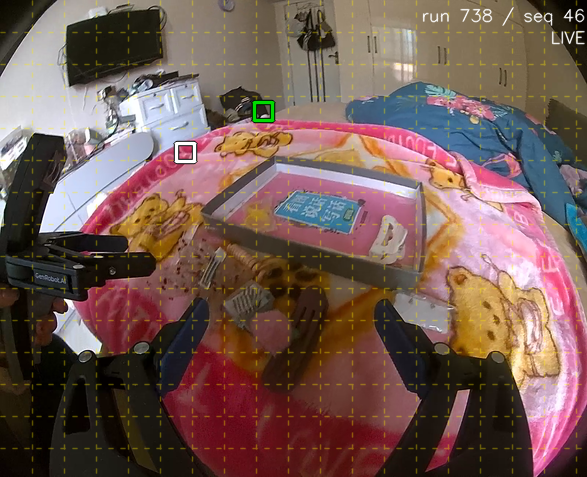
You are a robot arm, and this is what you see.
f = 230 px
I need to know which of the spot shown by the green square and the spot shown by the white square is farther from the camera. the spot shown by the green square
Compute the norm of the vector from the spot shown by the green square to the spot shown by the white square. approx. 184 centimetres
